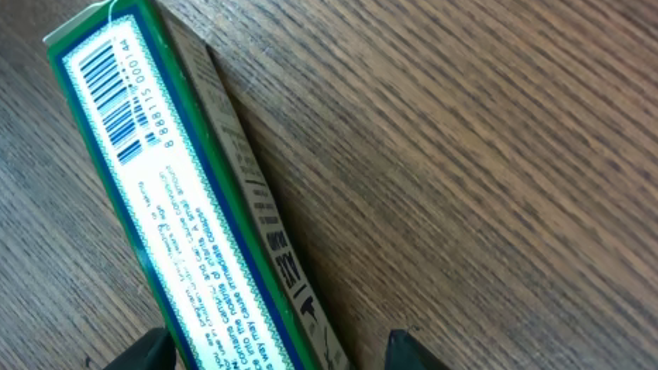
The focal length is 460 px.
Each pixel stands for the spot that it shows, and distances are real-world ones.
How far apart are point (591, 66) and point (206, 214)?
0.300 ft

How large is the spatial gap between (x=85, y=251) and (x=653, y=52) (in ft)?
0.485

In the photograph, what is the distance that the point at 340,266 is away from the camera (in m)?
0.114

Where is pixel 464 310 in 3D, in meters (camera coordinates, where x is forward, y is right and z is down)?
(0.111, 0.031, 0.029)

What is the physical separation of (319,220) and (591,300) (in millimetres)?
63

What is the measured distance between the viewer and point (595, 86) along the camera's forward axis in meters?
0.109

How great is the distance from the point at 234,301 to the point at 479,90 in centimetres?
7.4

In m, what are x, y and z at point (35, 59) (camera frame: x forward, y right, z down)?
(0.124, -0.086, -0.037)

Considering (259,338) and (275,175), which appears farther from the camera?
(275,175)

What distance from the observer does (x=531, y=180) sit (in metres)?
0.110

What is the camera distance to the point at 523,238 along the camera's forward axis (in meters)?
0.110

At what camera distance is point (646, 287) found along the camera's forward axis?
0.107 metres

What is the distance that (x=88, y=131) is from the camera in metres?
0.085

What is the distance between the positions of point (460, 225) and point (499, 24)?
0.048 metres

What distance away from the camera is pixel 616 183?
0.355ft

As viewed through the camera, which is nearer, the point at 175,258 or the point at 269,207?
the point at 175,258

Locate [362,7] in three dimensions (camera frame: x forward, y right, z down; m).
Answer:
(0.115, 0.008, -0.044)

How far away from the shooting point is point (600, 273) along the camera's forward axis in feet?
0.355

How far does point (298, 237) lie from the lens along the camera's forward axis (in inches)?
4.53

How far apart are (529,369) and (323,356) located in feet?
0.167

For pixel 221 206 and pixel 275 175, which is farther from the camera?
pixel 275 175
